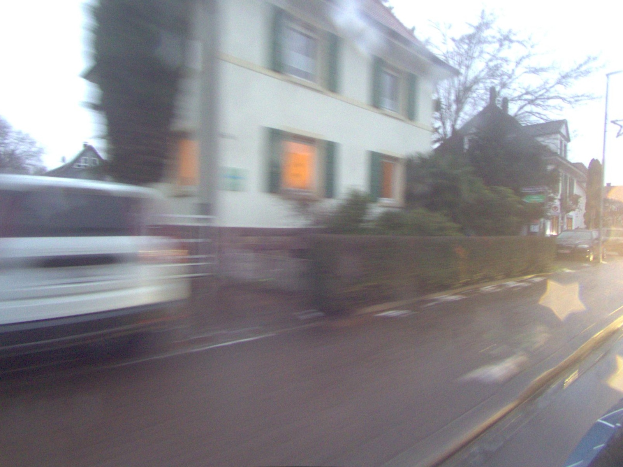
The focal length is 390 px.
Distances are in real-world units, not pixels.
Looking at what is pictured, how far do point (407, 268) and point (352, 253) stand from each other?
4.64 ft

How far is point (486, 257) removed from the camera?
8.74m

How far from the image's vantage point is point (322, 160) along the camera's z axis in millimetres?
10733

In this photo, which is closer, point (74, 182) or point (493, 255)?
point (74, 182)

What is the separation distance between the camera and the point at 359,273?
19.9 feet

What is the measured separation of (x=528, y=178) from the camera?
59.1 ft

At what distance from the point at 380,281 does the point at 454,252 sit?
2.40 m

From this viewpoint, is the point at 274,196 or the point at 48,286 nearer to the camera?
the point at 48,286

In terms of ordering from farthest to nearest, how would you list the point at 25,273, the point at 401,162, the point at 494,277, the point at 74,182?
the point at 401,162 > the point at 494,277 > the point at 74,182 > the point at 25,273

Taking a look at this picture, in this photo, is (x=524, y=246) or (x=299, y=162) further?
(x=299, y=162)

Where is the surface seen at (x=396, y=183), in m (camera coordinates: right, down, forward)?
(2.97, -1.67, 13.54)

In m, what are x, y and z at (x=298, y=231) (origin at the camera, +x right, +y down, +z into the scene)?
(-0.33, -0.05, 9.41)

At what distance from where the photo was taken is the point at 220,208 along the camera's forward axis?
340 inches

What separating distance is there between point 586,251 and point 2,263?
21.6 metres

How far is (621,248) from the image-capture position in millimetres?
23795

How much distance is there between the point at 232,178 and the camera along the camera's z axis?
28.8ft

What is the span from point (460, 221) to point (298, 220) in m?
6.41

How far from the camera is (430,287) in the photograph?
23.7 feet

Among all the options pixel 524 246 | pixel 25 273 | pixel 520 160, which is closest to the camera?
pixel 25 273

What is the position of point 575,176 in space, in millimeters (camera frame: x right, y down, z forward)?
(22659, -4760, 33903)

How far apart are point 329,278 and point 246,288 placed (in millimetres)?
2562

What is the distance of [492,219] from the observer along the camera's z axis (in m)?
13.2

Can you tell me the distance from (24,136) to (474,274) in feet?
213
